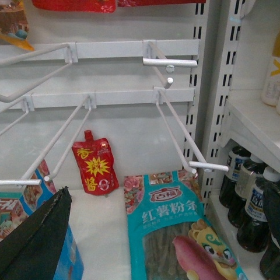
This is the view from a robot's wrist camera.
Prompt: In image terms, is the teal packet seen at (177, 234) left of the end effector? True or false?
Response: false

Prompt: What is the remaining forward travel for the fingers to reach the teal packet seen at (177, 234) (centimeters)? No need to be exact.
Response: roughly 23 centimeters

